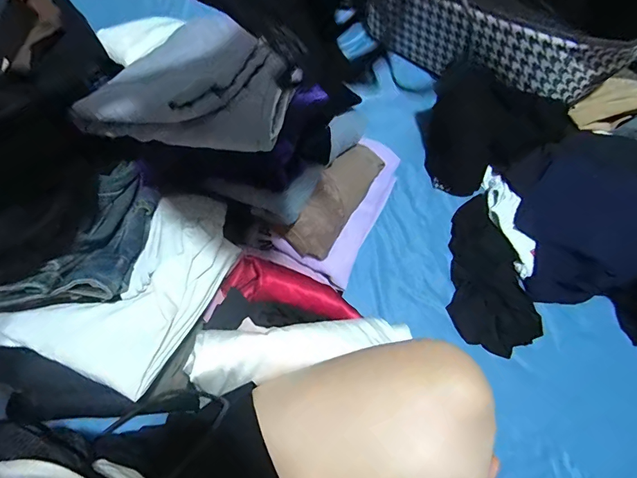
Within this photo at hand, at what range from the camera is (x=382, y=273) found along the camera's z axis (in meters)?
0.63

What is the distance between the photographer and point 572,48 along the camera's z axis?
595 mm

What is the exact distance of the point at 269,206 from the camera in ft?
1.67

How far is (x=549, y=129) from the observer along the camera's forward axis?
2.151ft

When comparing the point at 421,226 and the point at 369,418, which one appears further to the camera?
the point at 421,226

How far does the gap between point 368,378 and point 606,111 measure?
59.0cm

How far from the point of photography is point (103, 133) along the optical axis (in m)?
0.43

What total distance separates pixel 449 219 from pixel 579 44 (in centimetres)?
31.2

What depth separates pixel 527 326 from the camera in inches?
22.96

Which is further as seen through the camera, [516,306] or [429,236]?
[429,236]

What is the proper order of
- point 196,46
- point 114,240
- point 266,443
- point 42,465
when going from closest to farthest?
point 42,465 → point 266,443 → point 114,240 → point 196,46

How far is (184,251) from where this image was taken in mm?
463

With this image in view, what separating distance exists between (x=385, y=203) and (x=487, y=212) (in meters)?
0.17

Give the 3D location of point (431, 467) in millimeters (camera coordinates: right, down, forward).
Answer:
(94, 190, 338)

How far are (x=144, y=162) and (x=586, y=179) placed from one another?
0.64m

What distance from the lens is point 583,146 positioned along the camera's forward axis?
25.00 inches

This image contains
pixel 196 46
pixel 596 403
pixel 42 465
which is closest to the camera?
pixel 42 465

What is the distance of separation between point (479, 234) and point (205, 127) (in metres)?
0.46

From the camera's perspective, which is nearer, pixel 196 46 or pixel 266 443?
pixel 266 443

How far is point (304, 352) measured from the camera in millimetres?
449

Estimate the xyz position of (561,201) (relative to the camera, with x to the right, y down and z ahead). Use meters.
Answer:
(0.384, -0.060, 0.638)

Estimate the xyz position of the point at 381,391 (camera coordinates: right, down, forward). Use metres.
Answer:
(0.058, 0.139, 0.369)

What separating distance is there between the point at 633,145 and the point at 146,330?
721 millimetres
